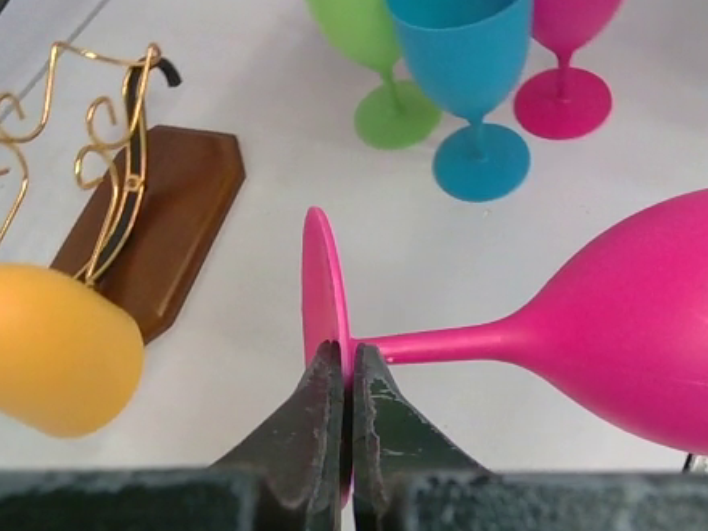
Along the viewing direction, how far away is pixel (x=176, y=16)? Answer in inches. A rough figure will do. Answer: 27 in
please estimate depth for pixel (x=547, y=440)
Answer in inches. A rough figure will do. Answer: 15 in
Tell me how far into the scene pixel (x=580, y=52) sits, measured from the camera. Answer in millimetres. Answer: 521 mm
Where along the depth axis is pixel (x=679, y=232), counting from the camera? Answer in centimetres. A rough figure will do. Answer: 15 cm
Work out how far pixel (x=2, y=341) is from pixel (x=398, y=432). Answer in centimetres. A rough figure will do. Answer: 26 cm
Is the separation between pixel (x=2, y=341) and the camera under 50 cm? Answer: Yes
